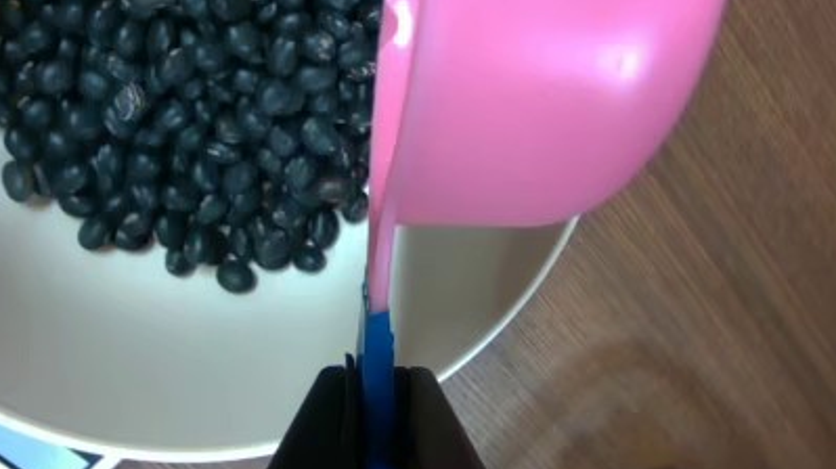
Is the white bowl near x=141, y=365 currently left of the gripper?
Yep
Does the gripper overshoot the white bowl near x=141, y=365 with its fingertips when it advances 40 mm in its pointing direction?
Nope
